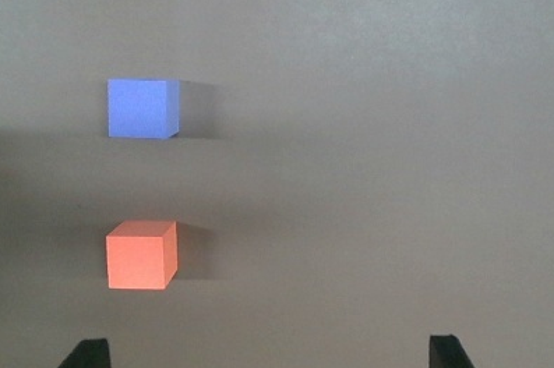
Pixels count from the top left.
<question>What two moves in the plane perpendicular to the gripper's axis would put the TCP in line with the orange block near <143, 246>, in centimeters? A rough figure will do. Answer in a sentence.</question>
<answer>To center the orange block near <143, 246> on the tool axis, the gripper moves 16 centimeters left and 9 centimeters down.</answer>
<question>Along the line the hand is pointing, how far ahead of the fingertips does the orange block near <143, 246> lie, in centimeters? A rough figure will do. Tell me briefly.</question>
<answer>41 centimeters forward.</answer>
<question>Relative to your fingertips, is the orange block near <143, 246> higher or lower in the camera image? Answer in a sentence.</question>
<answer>In the camera image, the orange block near <143, 246> appears higher than the fingertips.</answer>
